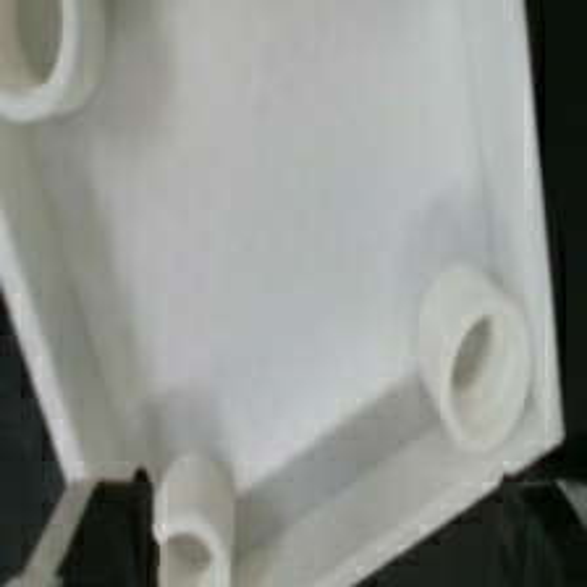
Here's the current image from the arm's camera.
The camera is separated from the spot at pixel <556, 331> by 7.1 inches.
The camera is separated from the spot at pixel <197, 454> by 6.7 inches.
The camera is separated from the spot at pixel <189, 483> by 6.2 inches.
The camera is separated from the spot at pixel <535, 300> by 6.0 inches.
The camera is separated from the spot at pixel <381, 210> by 6.4 inches.
